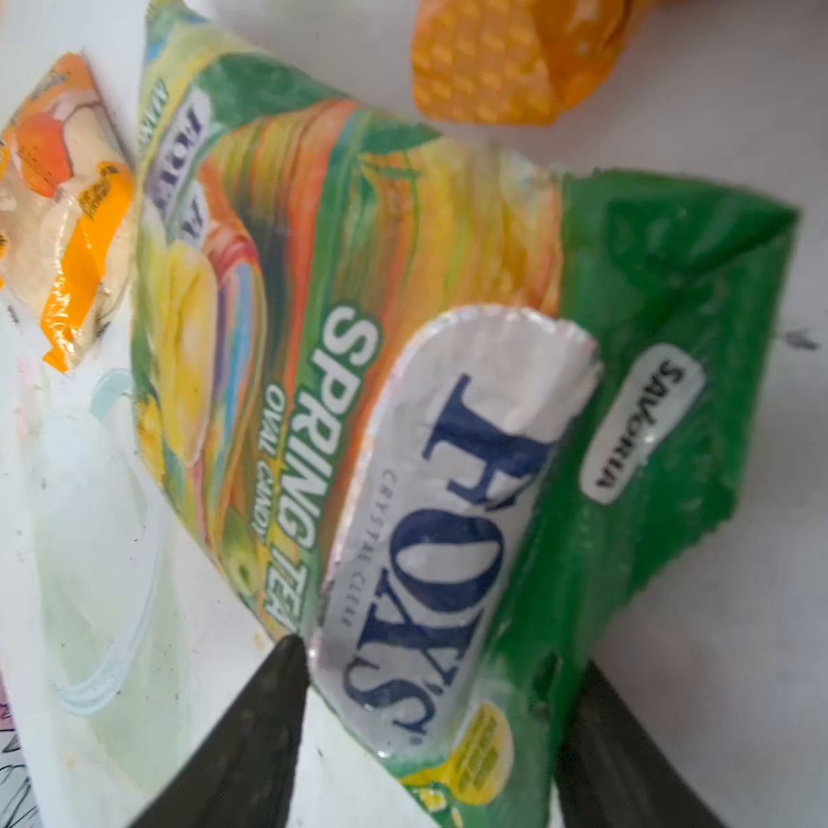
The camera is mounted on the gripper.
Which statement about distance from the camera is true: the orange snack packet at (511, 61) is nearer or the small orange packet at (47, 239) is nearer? the orange snack packet is nearer
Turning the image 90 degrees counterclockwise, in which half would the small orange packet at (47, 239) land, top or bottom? bottom
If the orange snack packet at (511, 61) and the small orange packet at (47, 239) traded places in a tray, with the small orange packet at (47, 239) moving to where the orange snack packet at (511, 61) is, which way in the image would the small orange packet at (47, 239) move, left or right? right
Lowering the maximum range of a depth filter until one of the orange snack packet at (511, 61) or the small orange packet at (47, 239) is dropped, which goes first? the small orange packet
